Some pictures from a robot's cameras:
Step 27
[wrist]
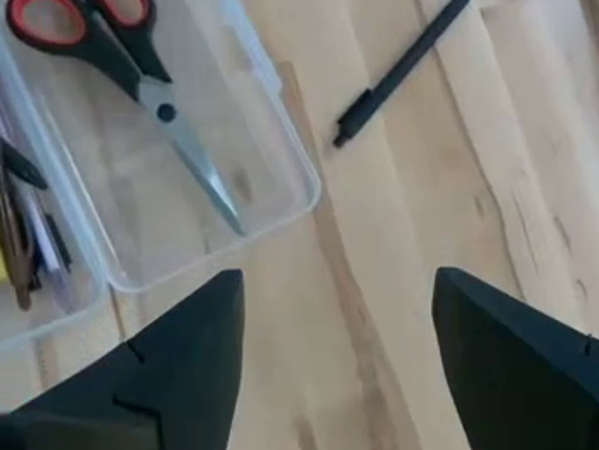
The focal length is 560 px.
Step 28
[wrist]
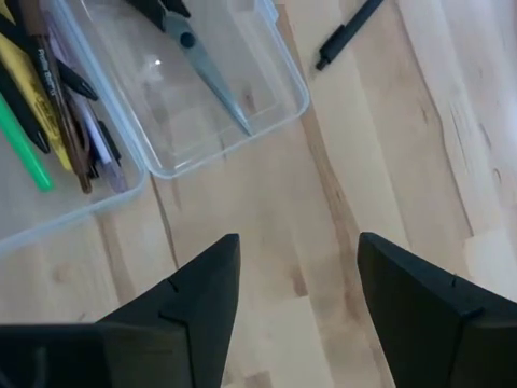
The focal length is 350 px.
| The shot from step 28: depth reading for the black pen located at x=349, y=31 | 28 cm |
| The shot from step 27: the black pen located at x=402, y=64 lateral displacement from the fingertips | right by 5 cm |
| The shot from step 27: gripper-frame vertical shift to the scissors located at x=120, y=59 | up by 2 cm |
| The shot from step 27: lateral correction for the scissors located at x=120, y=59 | left |
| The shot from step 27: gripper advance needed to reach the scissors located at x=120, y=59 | 23 cm |
